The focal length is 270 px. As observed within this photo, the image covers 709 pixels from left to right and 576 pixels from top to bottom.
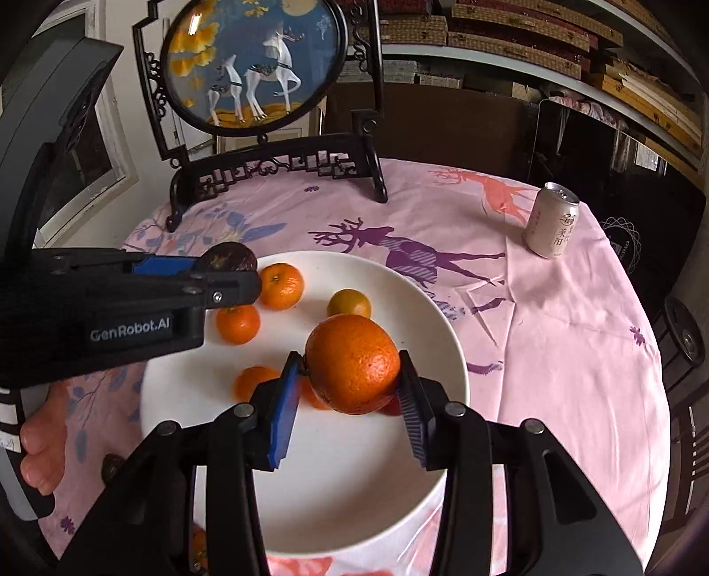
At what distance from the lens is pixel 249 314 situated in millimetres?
217

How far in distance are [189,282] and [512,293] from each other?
27.9cm

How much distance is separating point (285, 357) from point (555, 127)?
103.8 centimetres

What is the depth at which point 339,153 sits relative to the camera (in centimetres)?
42.5

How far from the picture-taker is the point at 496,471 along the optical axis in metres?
0.140

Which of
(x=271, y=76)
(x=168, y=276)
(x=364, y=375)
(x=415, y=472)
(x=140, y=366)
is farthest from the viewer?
(x=271, y=76)

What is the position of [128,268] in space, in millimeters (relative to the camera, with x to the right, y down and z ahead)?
(-124, -12, 114)

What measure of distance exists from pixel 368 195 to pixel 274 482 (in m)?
0.396

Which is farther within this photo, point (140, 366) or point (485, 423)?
point (140, 366)

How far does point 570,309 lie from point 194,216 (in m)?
0.577

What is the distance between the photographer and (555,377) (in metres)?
0.181

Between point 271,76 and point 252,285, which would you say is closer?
point 252,285

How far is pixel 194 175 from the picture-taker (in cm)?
40.9

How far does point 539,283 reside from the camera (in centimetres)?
25.8

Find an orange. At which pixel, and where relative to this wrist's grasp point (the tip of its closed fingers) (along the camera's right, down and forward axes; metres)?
[352,363], offset (0.000, -0.009, -0.031)

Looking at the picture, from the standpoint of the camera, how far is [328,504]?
0.444 feet

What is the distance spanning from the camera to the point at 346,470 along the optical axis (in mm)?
153

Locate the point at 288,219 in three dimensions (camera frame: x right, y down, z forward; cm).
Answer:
(-8.9, -10.0, 37.2)
